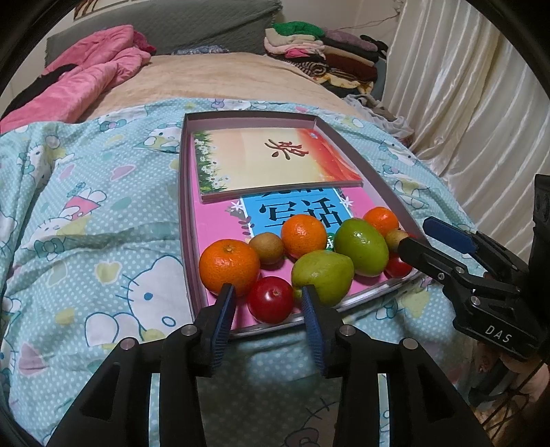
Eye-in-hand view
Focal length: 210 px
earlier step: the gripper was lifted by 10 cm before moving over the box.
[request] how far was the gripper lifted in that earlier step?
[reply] it was lifted by 10 cm.
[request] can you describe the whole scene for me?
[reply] an open box with a pink inside sits on a pale blue cloth printed with cartoon characters, holding orange, green, red and brown round items along with some printed covers. black gripper parts reach in from the bottom and the right. behind it there's a pink cloth, a stack of folded clothes and a light curtain.
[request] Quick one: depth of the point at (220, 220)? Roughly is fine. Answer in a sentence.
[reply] The depth of the point at (220, 220) is 0.19 m.
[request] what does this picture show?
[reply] a robot gripper is next to an open box of round fruit and vegetable-like items on a light blue patterned cloth.
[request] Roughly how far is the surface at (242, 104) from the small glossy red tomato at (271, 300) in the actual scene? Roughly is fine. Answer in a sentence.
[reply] The actual distance between the surface at (242, 104) and the small glossy red tomato at (271, 300) is close to 0.38 m.
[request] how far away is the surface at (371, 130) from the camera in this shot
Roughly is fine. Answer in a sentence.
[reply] The range from the camera to the surface at (371, 130) is 0.43 m.
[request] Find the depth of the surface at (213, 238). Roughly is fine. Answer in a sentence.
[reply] The surface at (213, 238) appears at a camera distance of 0.18 m.
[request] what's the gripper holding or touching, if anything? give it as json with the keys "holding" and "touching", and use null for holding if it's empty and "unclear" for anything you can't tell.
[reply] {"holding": null, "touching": "unclear"}
